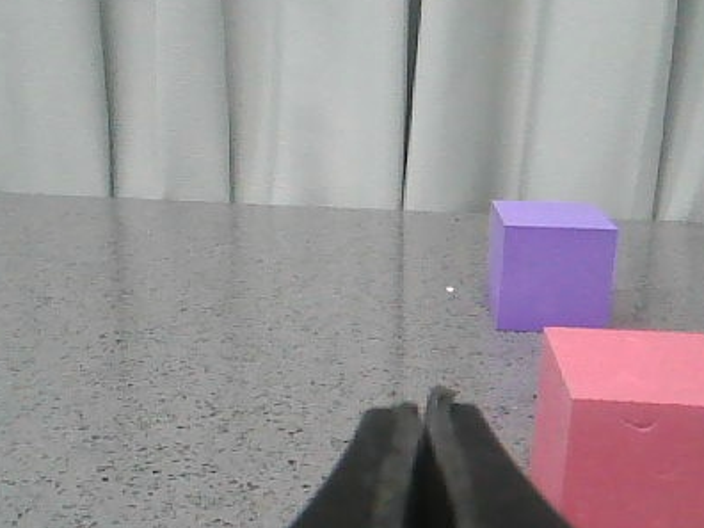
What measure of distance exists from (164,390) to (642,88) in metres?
0.461

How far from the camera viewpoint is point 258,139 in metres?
0.735

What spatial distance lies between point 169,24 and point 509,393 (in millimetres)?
444

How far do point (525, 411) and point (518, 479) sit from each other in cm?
29.3

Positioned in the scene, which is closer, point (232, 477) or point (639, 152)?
point (232, 477)

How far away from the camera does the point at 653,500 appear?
0.263 meters

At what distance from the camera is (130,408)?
380 mm

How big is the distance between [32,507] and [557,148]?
52.0 centimetres

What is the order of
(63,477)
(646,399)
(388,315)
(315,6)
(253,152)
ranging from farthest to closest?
(253,152), (315,6), (388,315), (63,477), (646,399)

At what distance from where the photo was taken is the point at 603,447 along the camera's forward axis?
259 mm

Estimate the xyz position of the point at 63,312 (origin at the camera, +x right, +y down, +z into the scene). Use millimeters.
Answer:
(-156, 26, 489)

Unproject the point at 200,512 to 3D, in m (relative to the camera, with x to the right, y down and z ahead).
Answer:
(-0.052, 0.085, 0.304)

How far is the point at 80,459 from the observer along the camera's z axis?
0.340 m

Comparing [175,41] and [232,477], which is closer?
[232,477]

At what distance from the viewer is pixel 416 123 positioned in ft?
2.321

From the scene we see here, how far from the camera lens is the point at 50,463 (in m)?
0.337

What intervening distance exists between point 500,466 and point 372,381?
0.312m

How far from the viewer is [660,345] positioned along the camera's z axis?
29.8 centimetres

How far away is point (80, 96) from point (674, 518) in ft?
1.946

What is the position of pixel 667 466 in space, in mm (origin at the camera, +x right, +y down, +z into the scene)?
(96, 61, 259)

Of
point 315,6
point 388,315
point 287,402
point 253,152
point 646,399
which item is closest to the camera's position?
point 646,399

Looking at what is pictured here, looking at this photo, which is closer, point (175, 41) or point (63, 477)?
point (63, 477)

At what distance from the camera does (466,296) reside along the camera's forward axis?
0.526 m
